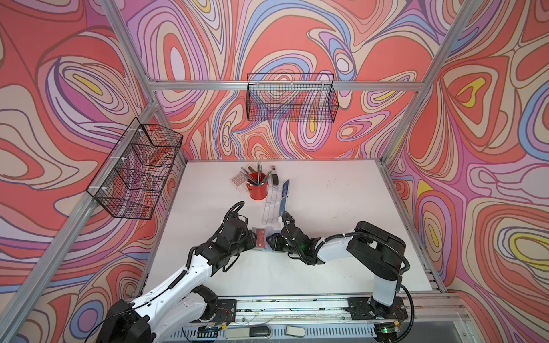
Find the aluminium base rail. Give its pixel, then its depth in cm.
(388, 317), 66.2 cm
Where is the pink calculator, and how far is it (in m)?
(239, 180), 1.122 m
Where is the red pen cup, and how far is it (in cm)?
(257, 185), 100.5 cm
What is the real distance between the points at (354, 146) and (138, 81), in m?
1.11
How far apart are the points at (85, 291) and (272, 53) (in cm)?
103.3
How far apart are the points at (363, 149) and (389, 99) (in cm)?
31.5
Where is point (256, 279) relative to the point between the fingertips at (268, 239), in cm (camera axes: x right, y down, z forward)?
-4.5, 13.2, -8.8
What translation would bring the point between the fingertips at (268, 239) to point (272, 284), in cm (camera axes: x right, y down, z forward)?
1.6, 14.7, -10.0
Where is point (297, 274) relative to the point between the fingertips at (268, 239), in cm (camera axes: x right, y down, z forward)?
11.7, 11.8, -8.0
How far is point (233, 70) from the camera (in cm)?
90.6
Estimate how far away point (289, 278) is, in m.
0.82
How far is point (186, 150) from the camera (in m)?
1.22
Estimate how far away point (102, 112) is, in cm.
68.9
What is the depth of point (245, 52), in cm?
85.5
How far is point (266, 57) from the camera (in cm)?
86.9
